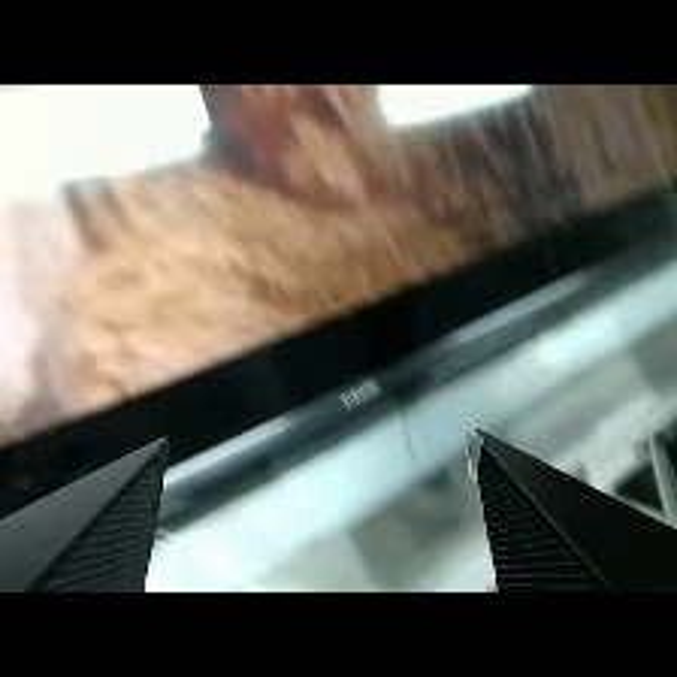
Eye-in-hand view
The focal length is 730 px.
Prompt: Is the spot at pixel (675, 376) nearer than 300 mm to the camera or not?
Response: no

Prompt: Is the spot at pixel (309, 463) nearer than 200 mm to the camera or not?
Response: no

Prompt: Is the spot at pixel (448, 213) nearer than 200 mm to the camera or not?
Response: no

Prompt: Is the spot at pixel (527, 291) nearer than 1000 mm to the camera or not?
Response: yes

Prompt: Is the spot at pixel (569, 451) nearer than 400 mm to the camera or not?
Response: no

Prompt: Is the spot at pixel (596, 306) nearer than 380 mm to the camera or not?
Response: no

